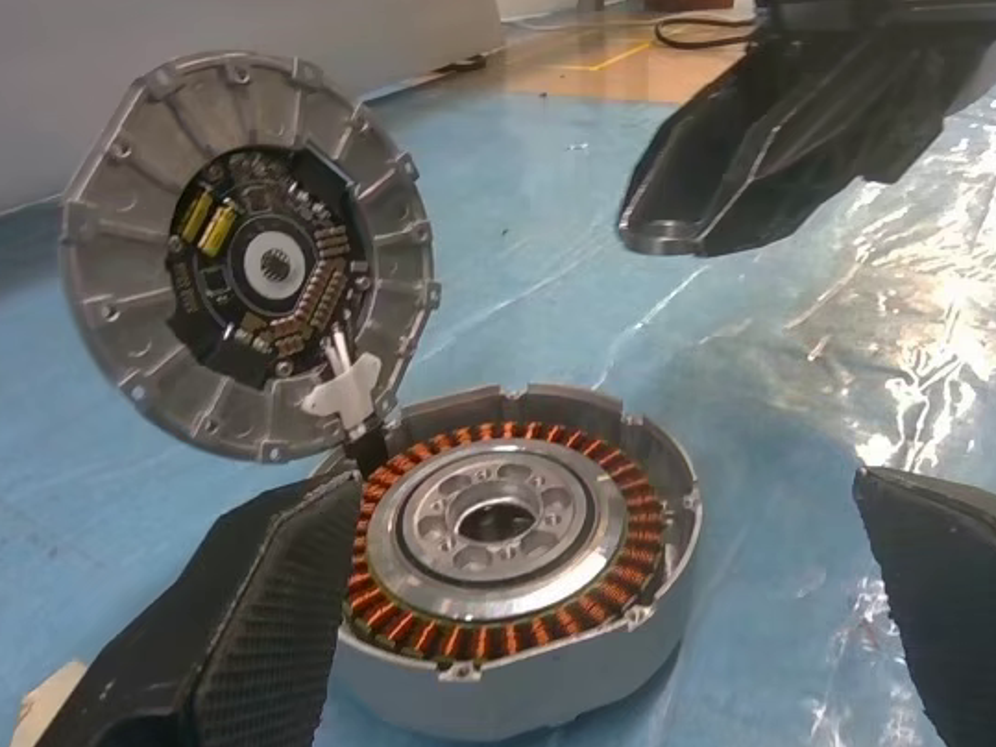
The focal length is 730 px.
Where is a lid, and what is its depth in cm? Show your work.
Location: (244, 220)
Endpoints: (90, 155), (410, 354)
Size in the image = √((410 − 90)² + (354 − 155)²) = 377 px
Physical size ≈ 8.4 cm
Depth = focal length × physical size ÷ size in the image = 730 × 8.4 ÷ 377 = 16.3 cm
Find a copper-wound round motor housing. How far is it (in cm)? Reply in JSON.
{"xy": [520, 592], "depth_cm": 14.8}
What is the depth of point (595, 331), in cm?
29.7
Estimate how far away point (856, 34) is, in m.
0.171
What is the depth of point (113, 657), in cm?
6.3
